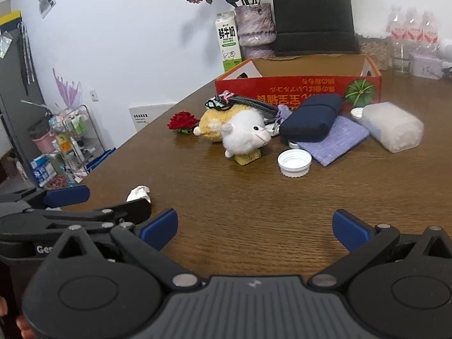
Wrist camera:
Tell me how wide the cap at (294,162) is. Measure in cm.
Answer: 4.2 cm
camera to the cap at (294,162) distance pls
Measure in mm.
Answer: 292 mm
